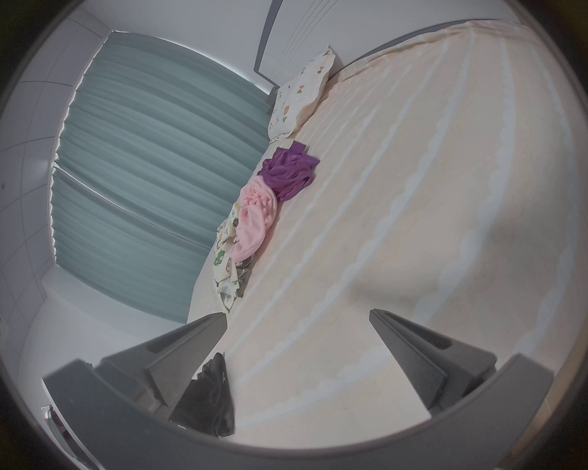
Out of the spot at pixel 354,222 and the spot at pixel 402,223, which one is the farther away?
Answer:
the spot at pixel 354,222
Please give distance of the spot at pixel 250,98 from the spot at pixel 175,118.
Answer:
72.3 cm
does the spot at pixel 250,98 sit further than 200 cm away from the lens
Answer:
no
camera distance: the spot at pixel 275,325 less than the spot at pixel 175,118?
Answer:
yes
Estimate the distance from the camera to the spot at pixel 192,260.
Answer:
173.0 cm
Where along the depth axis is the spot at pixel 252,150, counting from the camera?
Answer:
142.6 cm
